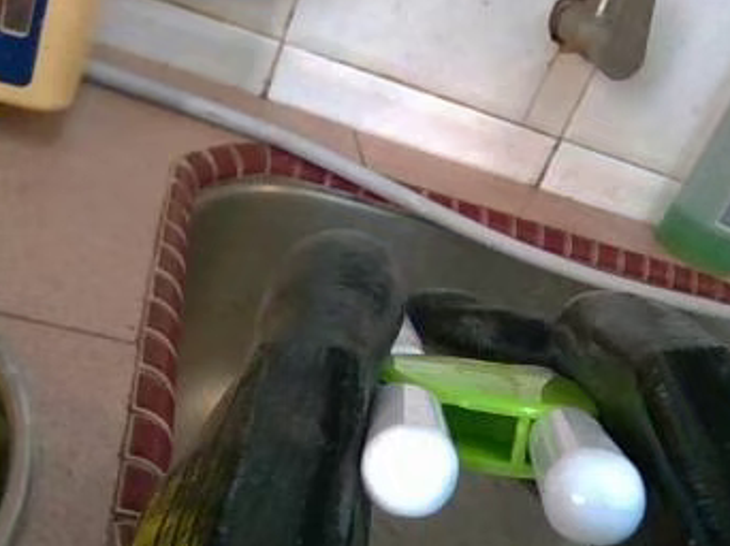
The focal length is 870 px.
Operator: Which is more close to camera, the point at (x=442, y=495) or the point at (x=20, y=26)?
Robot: The point at (x=442, y=495) sits closer.
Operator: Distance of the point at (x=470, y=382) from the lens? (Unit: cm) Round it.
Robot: 9cm or so.
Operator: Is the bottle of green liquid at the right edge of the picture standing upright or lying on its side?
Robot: The bottle of green liquid is standing upright.
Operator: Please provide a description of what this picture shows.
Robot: The picture shows dark gripper fingers around a green and white object in a metal sink with a red tiled border, with a grey hose along its rim and containers nearby.
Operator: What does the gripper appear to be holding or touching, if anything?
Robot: A green and white object
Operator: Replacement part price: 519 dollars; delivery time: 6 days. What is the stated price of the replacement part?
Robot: 519 dollars
